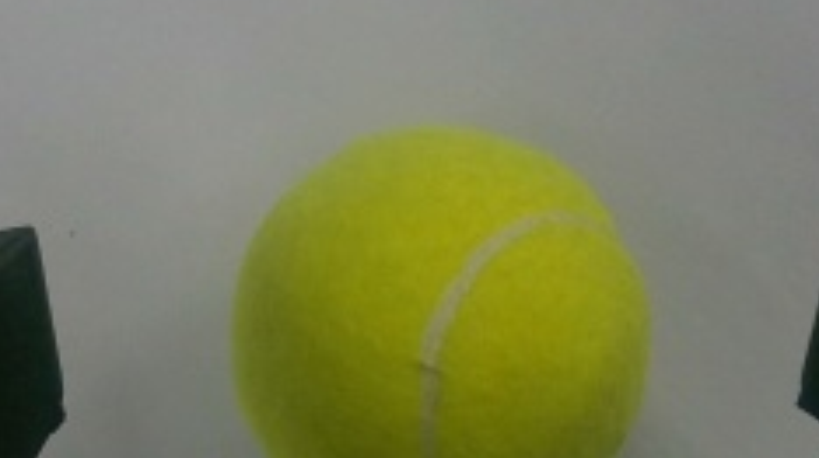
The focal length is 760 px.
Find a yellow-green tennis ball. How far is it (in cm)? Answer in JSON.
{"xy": [442, 298], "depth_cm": 9.5}
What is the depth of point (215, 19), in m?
0.172
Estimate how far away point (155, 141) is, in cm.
16.8
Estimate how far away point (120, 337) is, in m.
0.162
